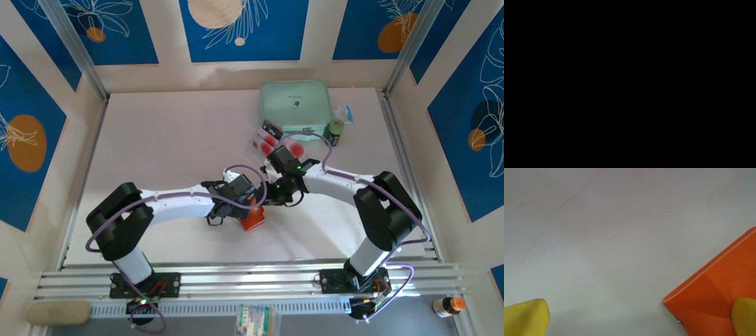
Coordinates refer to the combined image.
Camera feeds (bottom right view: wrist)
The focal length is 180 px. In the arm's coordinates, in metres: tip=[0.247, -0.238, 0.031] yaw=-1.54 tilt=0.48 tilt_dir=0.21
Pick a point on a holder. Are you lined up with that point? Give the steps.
Holder: pixel (739, 273)
Where the gripper would land: (642, 298)
Offset right in the picture ≈ 0.050 m
Offset up in the picture ≈ 0.016 m
Picture right, in the arm's axes = (cos(yaw), sin(yaw)) = (cos(-1.54), sin(-1.54)) = (0.031, -1.000)
Picture up, in the arm's axes = (-sin(yaw), cos(yaw)) = (1.000, 0.031)
Move = offset right × picture right + offset up × picture up = 0.050 × (0.031, -1.000) + 0.016 × (1.000, 0.031) = (0.018, -0.050) m
Goal = tip + move = (0.247, -0.238) + (0.018, -0.050) = (0.265, -0.288) m
Distance to move = √(0.018² + (-0.050)²) = 0.053 m
Lined up (within 0.02 m)? 0.053 ≥ 0.02, so no
